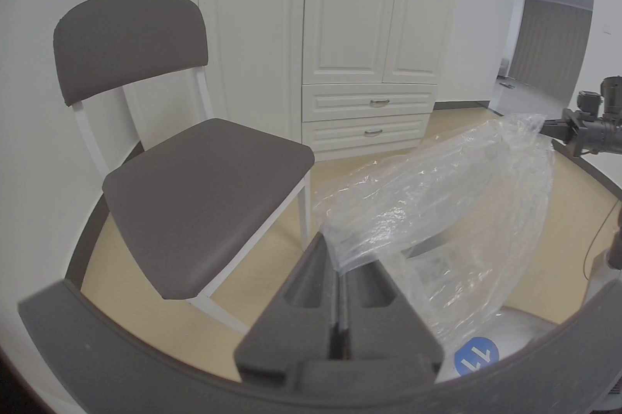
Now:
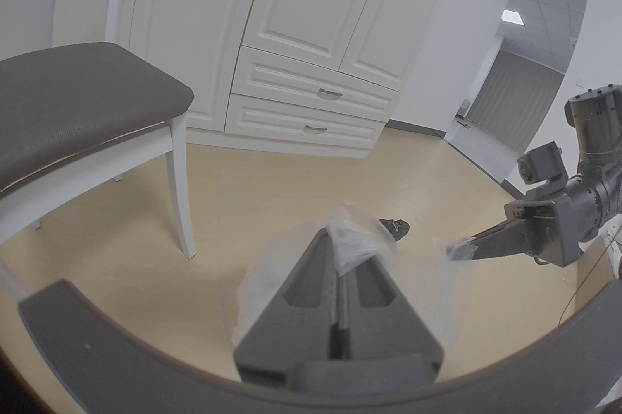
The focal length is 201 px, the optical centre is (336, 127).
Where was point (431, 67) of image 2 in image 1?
[461, 43]
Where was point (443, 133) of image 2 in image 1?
[487, 102]
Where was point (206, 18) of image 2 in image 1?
[269, 72]
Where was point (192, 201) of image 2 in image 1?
[295, 212]
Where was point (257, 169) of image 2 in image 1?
[335, 176]
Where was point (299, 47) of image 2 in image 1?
[348, 73]
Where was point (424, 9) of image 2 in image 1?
[442, 6]
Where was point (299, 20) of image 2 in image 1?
[342, 52]
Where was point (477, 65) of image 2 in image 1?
[505, 28]
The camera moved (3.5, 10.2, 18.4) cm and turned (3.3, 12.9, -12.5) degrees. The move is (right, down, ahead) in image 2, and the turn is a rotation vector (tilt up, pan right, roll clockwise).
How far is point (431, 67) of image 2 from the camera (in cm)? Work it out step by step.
In image 1: (461, 43)
Lens distortion: too large to triangulate
Estimated depth ≈ 178.2 cm
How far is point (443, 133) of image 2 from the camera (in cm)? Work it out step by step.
In image 1: (487, 102)
Lens distortion: too large to triangulate
Estimated depth ≈ 243.5 cm
